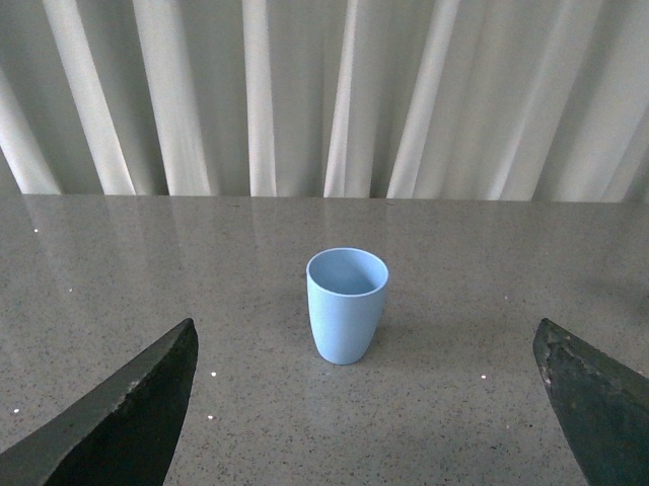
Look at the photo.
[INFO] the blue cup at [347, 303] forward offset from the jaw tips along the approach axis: 20.7 cm.
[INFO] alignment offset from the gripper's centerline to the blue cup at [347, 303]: Right by 1.2 cm; down by 15.0 cm.
